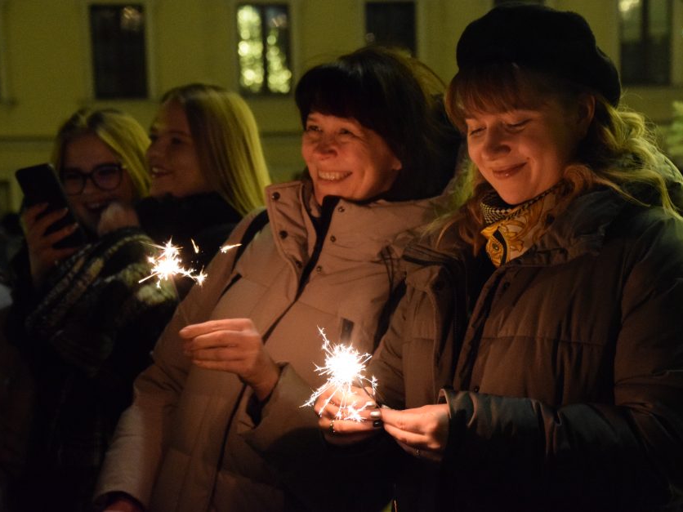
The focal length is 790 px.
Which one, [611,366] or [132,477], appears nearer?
[611,366]

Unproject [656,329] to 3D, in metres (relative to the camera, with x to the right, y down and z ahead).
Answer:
(0.59, 0.14, 1.47)

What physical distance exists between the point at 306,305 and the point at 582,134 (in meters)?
0.90

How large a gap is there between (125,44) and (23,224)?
14.2 meters

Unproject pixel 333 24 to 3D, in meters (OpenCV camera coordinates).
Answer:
(-0.16, -4.80, 16.30)

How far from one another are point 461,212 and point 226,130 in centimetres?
145

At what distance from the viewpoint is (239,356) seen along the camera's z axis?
79.1 inches

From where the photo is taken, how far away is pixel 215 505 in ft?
7.24

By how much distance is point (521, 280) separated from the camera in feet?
5.52

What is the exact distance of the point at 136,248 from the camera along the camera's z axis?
114 inches

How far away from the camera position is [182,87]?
10.5 feet

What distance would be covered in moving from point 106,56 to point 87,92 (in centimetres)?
95

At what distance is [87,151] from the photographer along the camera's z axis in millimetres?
3409

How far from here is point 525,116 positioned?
1712 mm

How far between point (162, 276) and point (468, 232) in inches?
53.0

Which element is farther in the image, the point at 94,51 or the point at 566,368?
the point at 94,51

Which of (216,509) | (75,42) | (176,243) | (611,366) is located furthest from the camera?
(75,42)

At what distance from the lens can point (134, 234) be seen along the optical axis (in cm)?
296

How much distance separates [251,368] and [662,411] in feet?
3.34

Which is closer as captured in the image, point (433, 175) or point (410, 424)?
point (410, 424)

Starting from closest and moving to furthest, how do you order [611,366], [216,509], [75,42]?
1. [611,366]
2. [216,509]
3. [75,42]

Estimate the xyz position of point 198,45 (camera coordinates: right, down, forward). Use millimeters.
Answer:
(-2892, -4277, 16020)

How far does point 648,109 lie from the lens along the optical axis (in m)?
16.3
